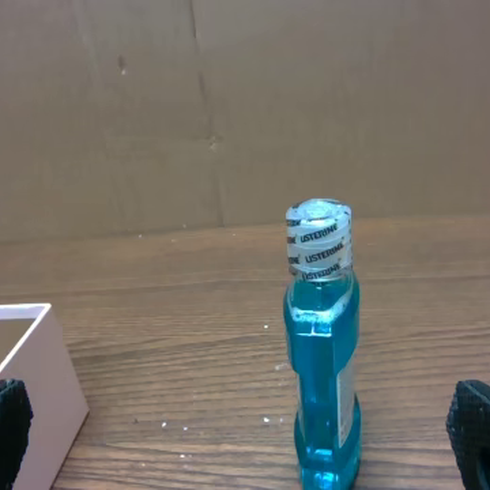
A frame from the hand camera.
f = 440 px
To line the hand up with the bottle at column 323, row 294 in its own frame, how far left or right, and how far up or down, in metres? 0.042 m to the right, 0.038 m down
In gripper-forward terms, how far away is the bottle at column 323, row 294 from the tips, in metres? 0.110 m
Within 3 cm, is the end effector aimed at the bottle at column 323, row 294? No
